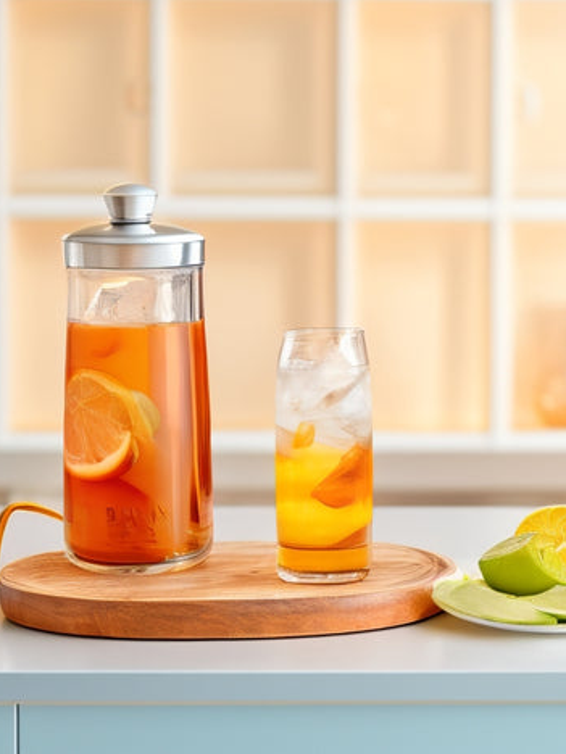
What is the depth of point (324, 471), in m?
1.628
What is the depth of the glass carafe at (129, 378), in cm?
164.6
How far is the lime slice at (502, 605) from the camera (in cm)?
160.9
